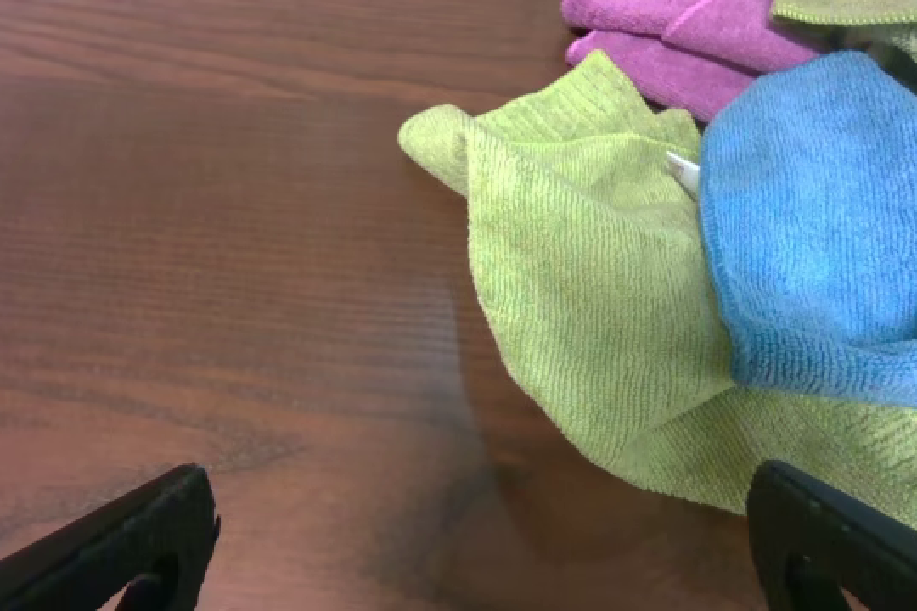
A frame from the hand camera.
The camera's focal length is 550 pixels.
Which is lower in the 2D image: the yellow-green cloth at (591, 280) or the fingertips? the fingertips
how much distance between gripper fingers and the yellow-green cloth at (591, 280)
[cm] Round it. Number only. 9
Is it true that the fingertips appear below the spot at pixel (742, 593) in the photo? no
